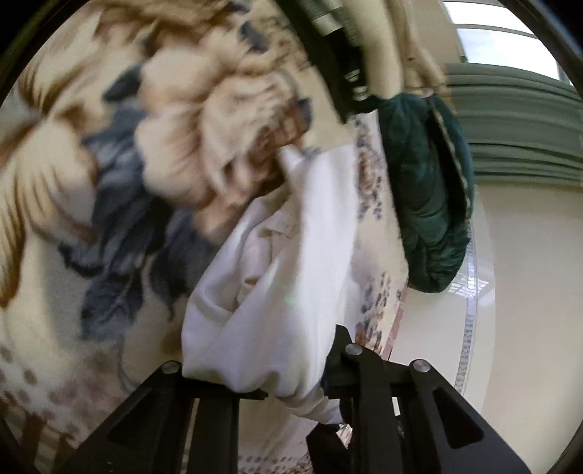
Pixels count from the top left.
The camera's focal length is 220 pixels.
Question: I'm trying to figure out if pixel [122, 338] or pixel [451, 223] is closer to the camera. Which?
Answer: pixel [122, 338]

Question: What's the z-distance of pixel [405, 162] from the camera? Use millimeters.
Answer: 466

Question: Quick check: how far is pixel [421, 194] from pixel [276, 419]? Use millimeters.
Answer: 549

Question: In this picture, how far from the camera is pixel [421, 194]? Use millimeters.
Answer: 476

